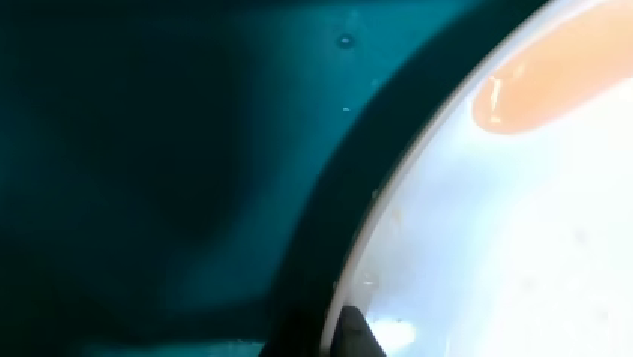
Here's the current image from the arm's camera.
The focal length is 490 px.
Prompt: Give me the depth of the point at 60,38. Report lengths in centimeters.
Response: roughly 7.8 cm

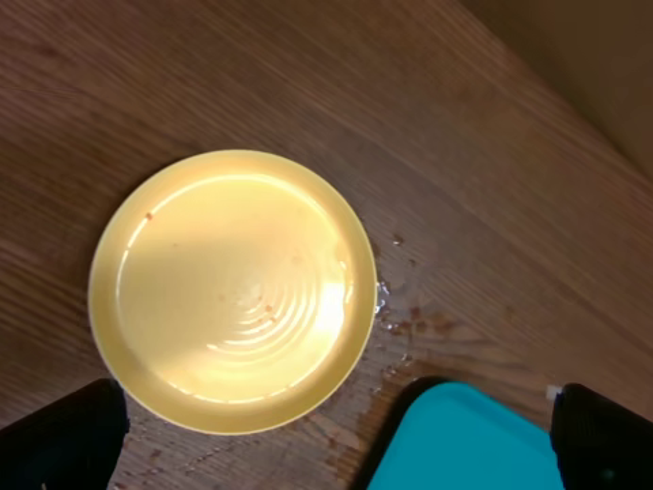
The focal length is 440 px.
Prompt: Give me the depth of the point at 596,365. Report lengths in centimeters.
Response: roughly 43.2 cm

